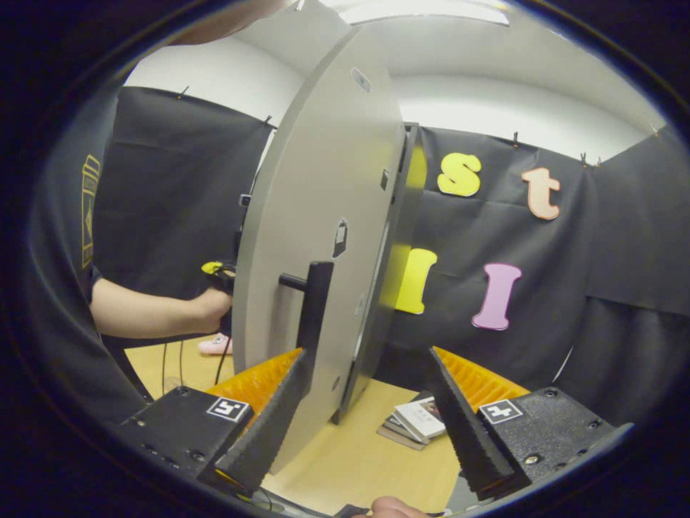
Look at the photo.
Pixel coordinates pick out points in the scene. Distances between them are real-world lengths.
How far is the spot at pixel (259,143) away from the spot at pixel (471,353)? It comes to 160.9 cm.
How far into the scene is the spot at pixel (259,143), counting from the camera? It's 111.6 cm away.
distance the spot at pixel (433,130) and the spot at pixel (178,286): 149.5 cm or so.
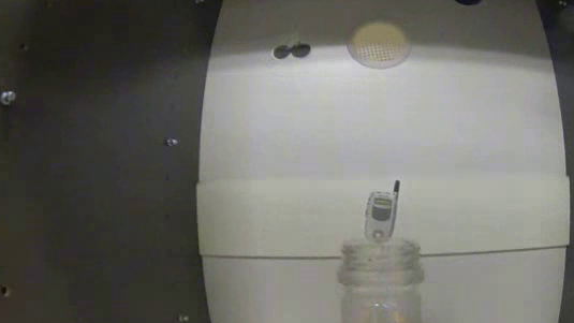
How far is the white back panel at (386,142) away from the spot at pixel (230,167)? It comes to 13.7 cm.
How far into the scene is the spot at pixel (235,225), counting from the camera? It's 29.2 cm away.
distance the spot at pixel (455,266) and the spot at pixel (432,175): 8.9 cm or so.
